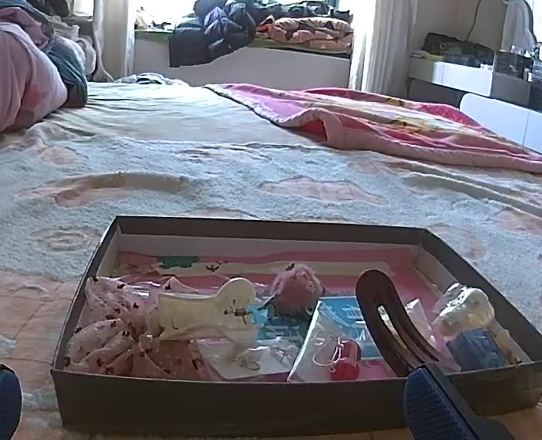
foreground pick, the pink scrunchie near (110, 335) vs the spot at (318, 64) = pink scrunchie near (110, 335)
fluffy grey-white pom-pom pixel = Not visible
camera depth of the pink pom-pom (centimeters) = 33.5
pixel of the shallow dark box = (210, 410)
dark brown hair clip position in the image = (387, 316)
